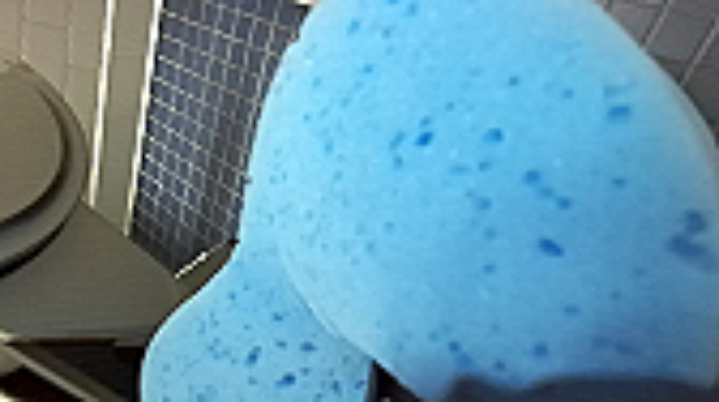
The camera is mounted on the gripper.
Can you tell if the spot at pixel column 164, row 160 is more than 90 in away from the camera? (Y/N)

N

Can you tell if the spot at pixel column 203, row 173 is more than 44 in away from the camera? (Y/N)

N

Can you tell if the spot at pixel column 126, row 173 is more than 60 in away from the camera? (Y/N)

N

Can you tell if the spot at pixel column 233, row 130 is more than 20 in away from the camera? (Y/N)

Y

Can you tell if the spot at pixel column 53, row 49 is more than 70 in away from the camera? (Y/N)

N

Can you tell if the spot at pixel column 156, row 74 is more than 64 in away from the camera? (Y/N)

N

